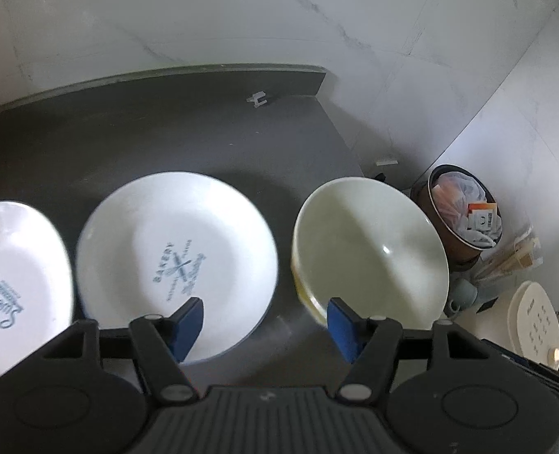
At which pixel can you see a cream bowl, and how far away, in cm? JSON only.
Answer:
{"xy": [370, 255], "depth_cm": 31.8}

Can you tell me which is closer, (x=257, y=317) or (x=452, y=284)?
(x=257, y=317)

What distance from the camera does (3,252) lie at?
0.221 metres

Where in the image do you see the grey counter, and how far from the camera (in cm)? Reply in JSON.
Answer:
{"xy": [171, 138], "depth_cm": 35.0}

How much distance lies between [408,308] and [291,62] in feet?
1.194

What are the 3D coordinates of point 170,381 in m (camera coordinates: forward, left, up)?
(0.061, 0.025, -0.036)

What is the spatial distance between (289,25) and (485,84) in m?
0.573

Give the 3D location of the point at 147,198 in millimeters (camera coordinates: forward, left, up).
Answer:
(280, 129, 28)

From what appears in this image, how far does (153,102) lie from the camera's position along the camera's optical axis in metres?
0.361

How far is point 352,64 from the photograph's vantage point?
44.4cm

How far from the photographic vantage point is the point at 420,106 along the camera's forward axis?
0.604 metres

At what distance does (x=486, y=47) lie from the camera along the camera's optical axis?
18.27 inches

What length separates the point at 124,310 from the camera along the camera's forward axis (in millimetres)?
234

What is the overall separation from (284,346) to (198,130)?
276 mm

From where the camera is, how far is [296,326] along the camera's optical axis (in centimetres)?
28.1

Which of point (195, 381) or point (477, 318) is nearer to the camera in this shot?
point (195, 381)

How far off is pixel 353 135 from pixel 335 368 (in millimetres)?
502

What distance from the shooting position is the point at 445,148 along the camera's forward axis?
83.6 cm

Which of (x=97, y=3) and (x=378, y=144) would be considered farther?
(x=378, y=144)
